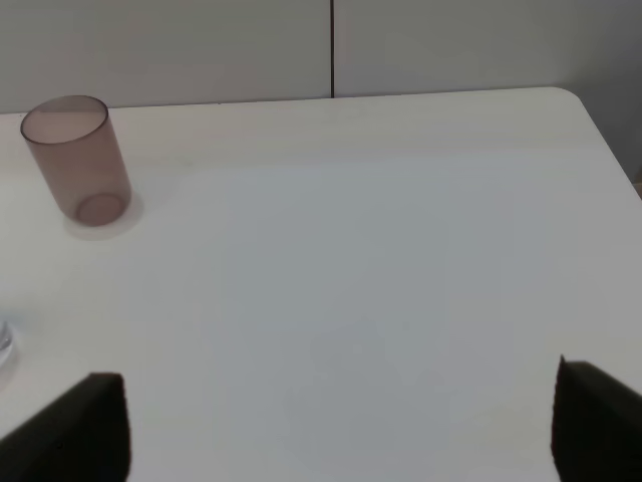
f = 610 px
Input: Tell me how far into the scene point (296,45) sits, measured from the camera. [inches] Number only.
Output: 25.8
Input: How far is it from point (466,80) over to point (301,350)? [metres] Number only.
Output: 0.404
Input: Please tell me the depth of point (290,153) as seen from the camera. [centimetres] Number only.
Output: 62.1
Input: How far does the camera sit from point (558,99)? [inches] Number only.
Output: 26.8
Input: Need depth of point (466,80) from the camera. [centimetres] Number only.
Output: 69.8
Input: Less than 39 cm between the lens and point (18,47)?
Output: no
